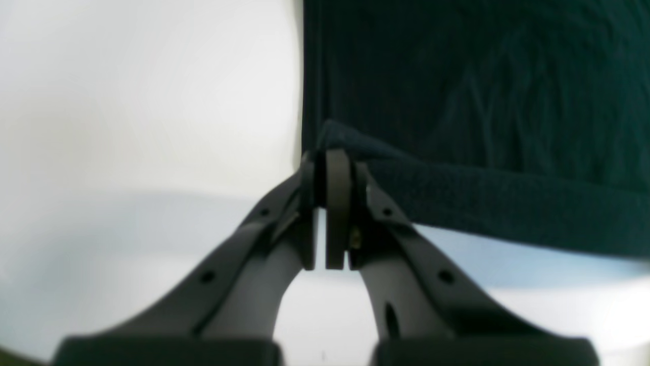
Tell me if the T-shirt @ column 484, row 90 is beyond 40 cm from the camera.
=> no
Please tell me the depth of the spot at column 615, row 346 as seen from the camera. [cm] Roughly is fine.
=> 23 cm or so.
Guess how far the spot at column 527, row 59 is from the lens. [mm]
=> I'd say 285 mm.
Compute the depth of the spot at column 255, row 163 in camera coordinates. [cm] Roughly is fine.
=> Roughly 24 cm.
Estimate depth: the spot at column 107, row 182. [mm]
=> Maybe 229 mm.
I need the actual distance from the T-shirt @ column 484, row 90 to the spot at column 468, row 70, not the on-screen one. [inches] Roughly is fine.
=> Looks like 1 in.
